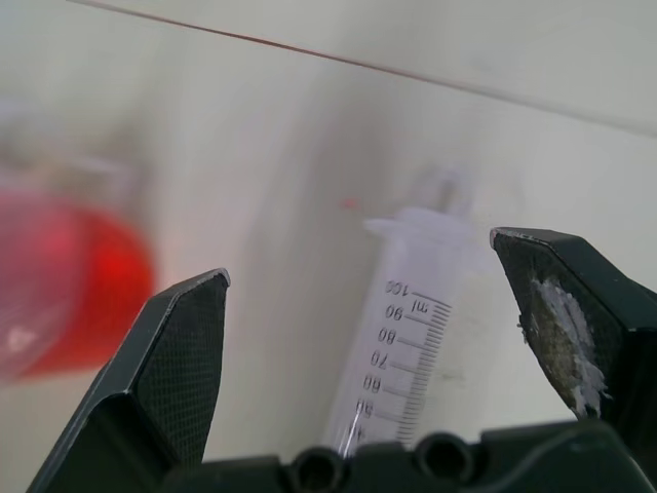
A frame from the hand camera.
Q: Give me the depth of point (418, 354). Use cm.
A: It's 15.7 centimetres away.
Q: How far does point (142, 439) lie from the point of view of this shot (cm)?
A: Close to 6.1 centimetres.
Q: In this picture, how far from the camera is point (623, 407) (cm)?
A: I'd estimate 6.0 centimetres.
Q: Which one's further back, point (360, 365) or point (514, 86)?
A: Point (514, 86) sits farther back.
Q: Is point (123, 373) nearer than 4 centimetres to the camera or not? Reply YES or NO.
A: NO.
